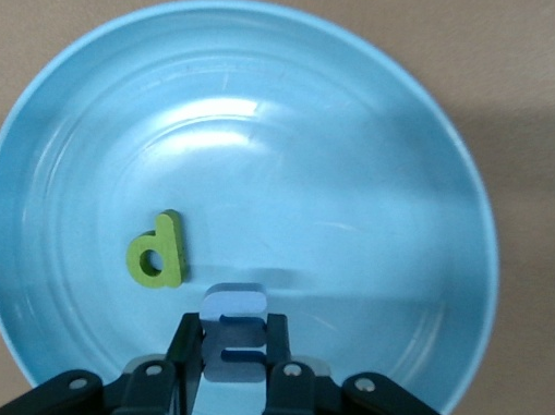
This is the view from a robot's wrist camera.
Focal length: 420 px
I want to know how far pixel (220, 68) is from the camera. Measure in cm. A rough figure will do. around 16 cm
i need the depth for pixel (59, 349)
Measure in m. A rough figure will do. around 0.19 m
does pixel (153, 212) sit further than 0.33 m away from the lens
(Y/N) N
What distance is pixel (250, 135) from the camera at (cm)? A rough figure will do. around 17 cm
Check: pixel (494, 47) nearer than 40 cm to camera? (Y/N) Y
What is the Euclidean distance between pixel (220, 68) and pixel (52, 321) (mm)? around 137 mm
